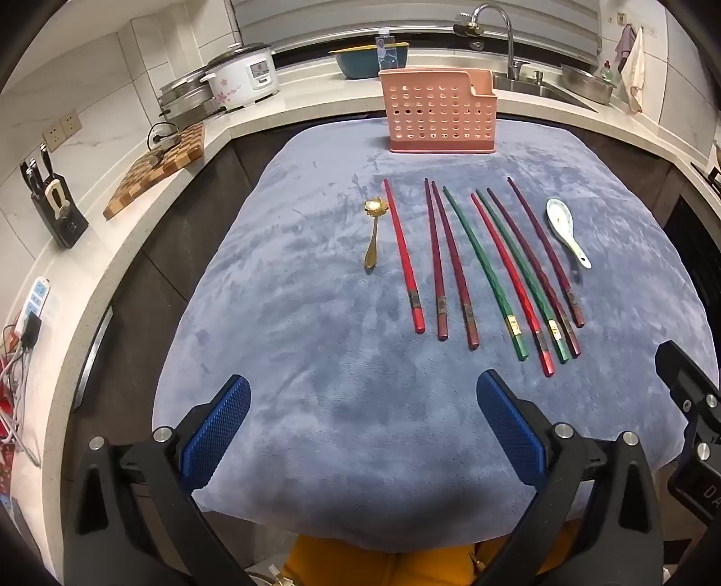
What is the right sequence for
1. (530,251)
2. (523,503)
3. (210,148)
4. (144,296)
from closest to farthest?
(523,503) → (530,251) → (144,296) → (210,148)

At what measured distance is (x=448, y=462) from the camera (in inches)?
6.12

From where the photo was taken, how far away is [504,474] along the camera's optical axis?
14.0 centimetres

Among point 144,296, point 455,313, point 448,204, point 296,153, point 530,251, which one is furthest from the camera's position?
point 296,153

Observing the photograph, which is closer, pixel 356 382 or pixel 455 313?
pixel 356 382

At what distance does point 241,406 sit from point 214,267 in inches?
10.61

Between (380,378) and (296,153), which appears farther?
(296,153)

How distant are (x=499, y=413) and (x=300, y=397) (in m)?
0.156

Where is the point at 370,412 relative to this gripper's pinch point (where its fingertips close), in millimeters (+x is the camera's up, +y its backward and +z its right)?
(-52, -57, 7)

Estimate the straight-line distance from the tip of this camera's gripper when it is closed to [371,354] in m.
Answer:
0.087

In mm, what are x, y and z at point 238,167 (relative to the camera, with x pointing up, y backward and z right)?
(362, -691, -357)

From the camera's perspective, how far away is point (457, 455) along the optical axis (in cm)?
15.7

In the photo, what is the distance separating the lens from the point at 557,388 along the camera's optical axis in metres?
0.168

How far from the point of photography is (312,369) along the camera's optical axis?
21.5cm

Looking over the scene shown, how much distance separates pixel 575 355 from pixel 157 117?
4.815ft

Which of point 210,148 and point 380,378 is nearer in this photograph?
point 380,378

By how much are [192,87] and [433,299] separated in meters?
1.094

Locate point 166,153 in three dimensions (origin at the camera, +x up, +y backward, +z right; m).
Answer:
(0.359, -0.518, -0.505)

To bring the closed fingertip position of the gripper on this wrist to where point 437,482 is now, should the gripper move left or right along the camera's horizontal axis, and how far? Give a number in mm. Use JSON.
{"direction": "right", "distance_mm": 51}

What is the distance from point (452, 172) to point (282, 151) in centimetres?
37.1

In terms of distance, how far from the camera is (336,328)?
23.4cm

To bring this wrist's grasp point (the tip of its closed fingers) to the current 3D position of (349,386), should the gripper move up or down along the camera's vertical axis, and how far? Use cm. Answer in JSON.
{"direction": "down", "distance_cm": 3.7}

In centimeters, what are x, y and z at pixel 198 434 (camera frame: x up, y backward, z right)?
(-4.4, -6.7, -5.1)

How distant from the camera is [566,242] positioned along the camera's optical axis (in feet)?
0.782

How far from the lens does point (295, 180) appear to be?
1.360 feet

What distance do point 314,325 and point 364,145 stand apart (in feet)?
1.220

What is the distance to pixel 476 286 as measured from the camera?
238 mm
